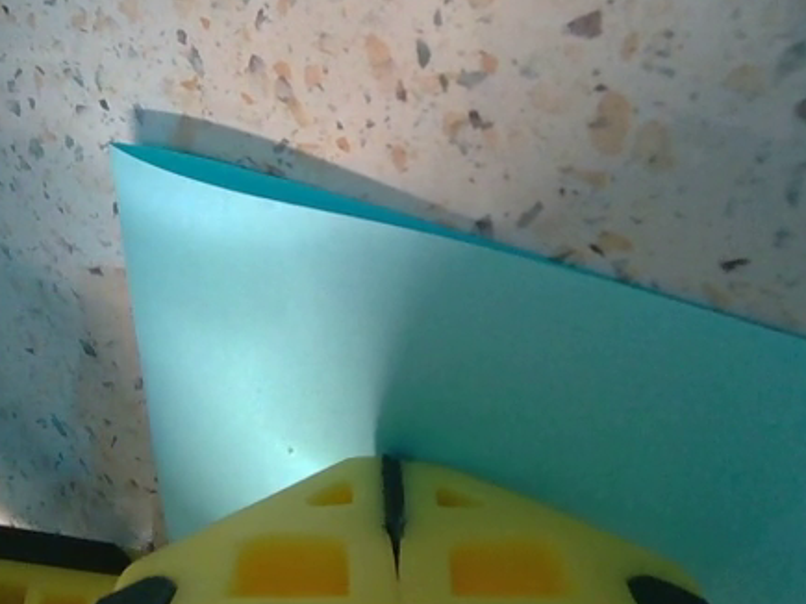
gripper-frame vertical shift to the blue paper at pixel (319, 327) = 2.3 centimeters up
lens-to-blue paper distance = 8.6 centimeters
